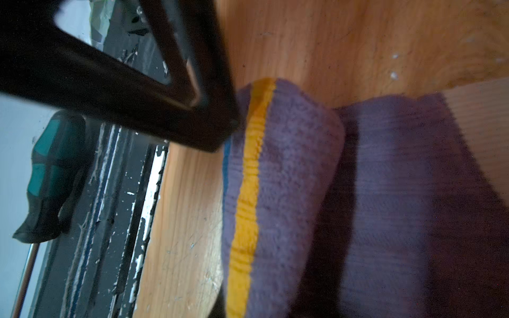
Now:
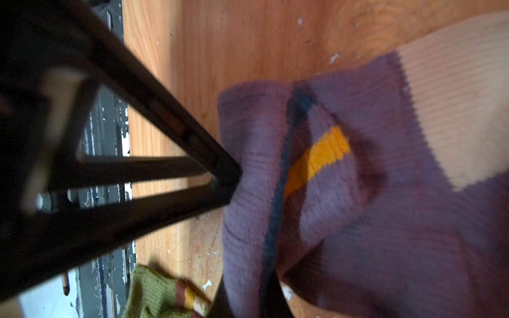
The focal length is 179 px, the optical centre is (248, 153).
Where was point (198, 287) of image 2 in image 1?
out of view
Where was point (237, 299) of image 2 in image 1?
moved
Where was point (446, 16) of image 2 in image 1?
out of view
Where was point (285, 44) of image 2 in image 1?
[376, 92]
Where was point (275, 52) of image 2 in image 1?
[364, 97]
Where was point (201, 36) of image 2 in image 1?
[279, 72]
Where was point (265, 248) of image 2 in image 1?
moved
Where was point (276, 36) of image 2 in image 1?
[367, 84]
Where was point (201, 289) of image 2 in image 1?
out of view
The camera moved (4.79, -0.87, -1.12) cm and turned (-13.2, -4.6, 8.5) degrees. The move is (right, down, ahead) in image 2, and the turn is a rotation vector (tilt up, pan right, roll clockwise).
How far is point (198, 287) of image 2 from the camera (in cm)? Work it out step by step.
Match in image 1: out of view, so can't triangulate
Depth by eye: about 13.1 cm
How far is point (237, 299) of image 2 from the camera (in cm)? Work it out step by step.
Match in image 1: it moved, so can't triangulate
Depth by eye: about 6.2 cm
